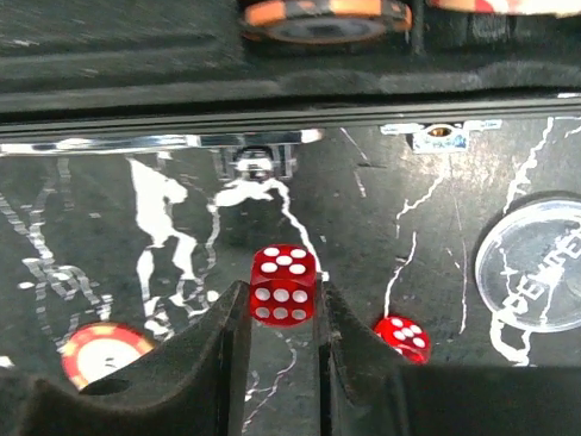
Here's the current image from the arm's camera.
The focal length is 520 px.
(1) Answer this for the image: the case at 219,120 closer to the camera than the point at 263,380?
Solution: yes
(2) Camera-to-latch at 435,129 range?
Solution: approximately 126 mm
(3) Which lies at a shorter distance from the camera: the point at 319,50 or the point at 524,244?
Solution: the point at 319,50
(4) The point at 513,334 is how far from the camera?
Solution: approximately 193 mm
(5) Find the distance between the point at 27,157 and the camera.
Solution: approximately 176 mm
